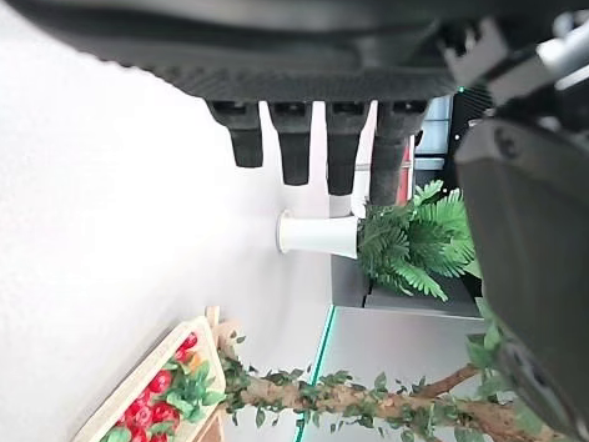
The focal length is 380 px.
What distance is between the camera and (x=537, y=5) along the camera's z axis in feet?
0.171

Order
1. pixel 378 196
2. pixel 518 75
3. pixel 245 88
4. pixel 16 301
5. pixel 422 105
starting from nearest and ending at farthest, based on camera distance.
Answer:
1. pixel 518 75
2. pixel 245 88
3. pixel 422 105
4. pixel 378 196
5. pixel 16 301

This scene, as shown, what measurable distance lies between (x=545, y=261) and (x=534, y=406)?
4.7 cm

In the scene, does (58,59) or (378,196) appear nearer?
(378,196)

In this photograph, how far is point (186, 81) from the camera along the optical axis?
0.079 meters

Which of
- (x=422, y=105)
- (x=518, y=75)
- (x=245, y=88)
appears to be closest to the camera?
(x=518, y=75)

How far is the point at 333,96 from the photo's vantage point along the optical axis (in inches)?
3.53

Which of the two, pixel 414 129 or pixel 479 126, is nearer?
pixel 479 126

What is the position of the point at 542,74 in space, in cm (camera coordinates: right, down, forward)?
(3.9, -2.3, 5.8)

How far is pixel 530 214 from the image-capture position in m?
0.067

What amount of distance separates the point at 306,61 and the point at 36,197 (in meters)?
0.756

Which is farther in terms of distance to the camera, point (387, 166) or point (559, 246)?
point (387, 166)

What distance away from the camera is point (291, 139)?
0.487ft

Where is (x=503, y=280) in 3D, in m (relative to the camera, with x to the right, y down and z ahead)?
(0.046, 0.013, 0.081)

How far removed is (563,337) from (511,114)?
46 mm

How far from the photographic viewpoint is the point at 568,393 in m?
0.077

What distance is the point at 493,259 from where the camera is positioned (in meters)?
0.082

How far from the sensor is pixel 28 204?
661mm

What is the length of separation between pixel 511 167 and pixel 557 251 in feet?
0.055

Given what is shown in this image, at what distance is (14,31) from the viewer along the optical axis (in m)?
0.629

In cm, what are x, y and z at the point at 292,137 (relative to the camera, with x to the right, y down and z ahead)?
(0.0, -3.3, 14.8)

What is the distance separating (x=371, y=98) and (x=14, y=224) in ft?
2.377
